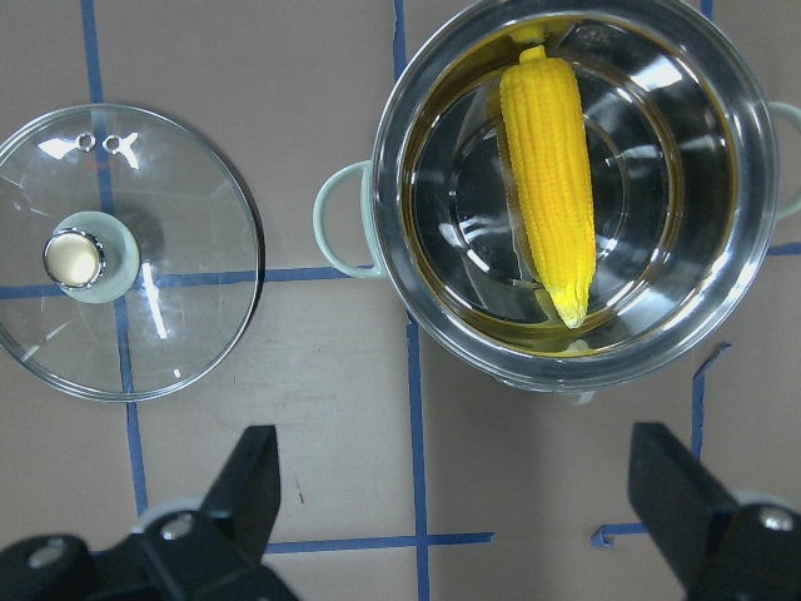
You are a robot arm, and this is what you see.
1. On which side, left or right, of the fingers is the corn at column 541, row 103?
Right
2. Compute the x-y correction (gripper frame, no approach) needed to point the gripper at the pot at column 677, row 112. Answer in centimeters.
Right by 15.5 cm, then up by 11.1 cm
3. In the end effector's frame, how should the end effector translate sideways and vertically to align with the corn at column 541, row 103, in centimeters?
Right by 6.6 cm, then up by 11.6 cm
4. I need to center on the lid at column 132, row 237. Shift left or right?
Left
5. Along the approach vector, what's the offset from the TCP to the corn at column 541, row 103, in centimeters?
Approx. 24.1 cm
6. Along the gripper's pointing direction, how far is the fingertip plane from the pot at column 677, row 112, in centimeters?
Approx. 24.9 cm
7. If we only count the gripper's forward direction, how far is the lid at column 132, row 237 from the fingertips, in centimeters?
Approx. 28.5 cm
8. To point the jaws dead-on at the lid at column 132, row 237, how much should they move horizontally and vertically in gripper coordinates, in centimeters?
Left by 22.7 cm, then up by 2.6 cm
